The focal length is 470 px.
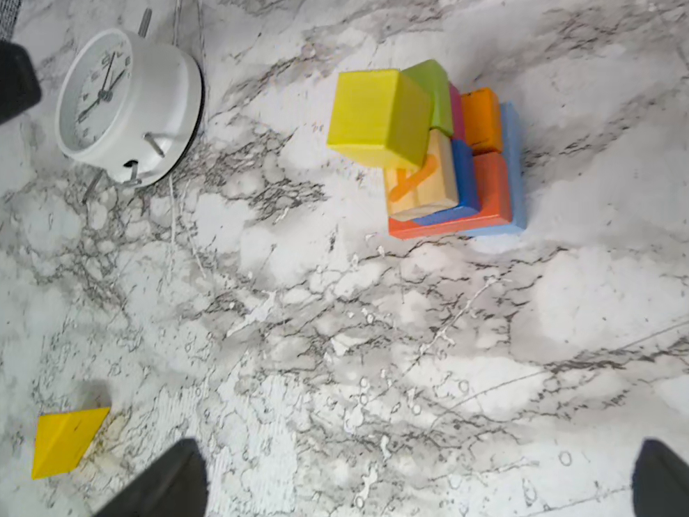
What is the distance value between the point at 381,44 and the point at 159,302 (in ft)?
0.800

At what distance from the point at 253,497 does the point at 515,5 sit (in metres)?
0.307

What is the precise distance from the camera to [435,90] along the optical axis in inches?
7.60

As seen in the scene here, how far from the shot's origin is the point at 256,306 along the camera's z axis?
1.066 ft

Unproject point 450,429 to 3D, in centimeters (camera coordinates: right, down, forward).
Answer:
(5.4, 7.8, 23.5)

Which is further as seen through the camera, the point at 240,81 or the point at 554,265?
the point at 240,81

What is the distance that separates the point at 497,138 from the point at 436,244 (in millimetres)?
65

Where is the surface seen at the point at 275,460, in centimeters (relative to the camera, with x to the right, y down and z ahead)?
(-3.7, 10.9, 29.9)

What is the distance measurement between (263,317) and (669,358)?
232 millimetres

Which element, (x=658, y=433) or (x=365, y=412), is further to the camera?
(x=365, y=412)

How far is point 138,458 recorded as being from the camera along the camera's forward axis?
1.232 ft

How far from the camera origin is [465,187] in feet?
0.643

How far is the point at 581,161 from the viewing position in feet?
0.680

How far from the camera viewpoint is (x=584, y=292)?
20.1 cm

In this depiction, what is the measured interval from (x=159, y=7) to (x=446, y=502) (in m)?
0.454

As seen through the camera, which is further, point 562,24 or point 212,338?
point 212,338

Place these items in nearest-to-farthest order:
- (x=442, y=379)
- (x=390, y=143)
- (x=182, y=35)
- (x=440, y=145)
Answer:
(x=390, y=143)
(x=440, y=145)
(x=442, y=379)
(x=182, y=35)

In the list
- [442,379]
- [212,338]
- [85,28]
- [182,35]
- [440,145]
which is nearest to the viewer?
[440,145]

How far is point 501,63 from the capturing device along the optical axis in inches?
9.35

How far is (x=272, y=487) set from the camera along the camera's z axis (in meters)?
0.299

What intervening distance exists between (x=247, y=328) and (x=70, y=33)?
42.8cm

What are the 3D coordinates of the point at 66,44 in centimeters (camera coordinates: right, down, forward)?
(-30.1, -22.4, 55.3)

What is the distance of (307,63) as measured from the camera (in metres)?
0.327
